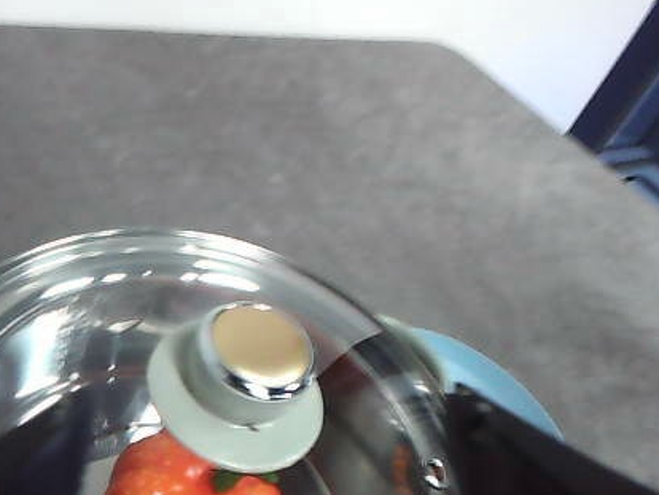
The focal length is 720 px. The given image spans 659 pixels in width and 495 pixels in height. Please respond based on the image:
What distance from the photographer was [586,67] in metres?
1.51

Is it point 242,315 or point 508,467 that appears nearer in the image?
point 508,467

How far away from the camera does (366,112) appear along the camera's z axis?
90.6cm

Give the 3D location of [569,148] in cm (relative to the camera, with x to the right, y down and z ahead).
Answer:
(33.8, -14.0, 106.4)

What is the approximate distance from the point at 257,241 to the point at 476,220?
0.29 m

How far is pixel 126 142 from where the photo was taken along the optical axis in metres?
0.66

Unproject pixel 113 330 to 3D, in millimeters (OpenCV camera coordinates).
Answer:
(-109, 42, 357)

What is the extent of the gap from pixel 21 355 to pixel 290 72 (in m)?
0.66

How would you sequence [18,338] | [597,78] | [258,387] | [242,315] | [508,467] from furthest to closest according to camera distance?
[597,78]
[18,338]
[242,315]
[258,387]
[508,467]

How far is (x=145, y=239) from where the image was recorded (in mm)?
365

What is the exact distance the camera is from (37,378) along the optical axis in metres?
0.33

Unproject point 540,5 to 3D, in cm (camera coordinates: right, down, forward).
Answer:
(35.9, -41.5, 128.9)

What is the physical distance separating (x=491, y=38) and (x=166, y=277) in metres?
1.05

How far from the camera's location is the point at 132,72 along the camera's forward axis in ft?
2.49

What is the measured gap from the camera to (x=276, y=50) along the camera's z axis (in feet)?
3.11

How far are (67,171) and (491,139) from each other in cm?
59.4

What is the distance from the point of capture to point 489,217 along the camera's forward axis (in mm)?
823

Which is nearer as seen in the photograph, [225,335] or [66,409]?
[66,409]

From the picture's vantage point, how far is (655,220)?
98.6cm

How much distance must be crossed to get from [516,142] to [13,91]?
0.65 meters

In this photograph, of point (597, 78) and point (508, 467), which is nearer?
point (508, 467)

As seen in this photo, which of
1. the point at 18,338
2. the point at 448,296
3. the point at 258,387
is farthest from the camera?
the point at 448,296

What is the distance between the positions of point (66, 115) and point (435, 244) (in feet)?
1.24
